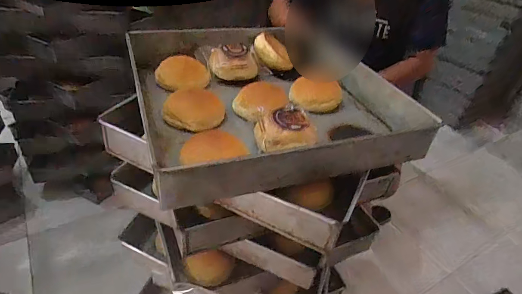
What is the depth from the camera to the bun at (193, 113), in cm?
53.3
